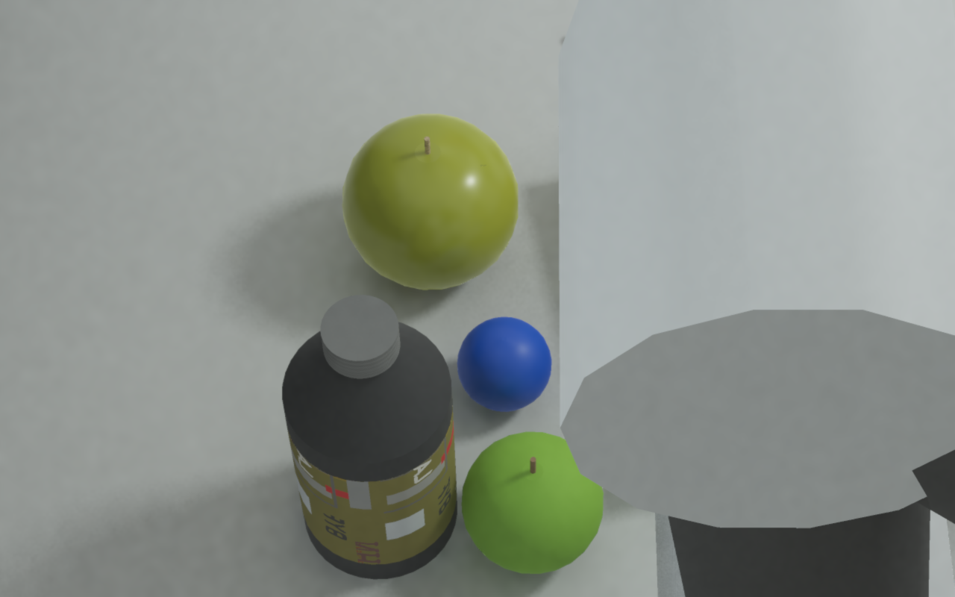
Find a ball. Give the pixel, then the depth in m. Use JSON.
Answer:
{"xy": [504, 364], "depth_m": 0.904}

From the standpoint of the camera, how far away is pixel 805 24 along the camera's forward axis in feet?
1.628

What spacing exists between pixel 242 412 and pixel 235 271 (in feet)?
0.257

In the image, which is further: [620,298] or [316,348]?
[316,348]

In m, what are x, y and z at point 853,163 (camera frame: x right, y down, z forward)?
(0.087, -0.031, 0.474)

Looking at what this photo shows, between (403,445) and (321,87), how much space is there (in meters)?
0.294

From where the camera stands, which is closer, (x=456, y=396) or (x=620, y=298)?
(x=620, y=298)

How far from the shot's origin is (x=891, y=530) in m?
0.602

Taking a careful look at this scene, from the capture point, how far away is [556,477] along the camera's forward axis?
855 mm

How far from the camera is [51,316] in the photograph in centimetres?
96.9

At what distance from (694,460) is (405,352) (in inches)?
11.98

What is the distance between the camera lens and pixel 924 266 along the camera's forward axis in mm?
466

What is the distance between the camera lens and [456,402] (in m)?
0.939

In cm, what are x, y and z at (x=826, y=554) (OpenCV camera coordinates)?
(10.1, 7.4, 59.3)

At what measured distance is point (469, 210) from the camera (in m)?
0.919

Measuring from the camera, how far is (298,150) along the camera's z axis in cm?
102.0

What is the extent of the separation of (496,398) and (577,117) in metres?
0.398

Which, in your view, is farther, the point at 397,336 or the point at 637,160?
the point at 397,336
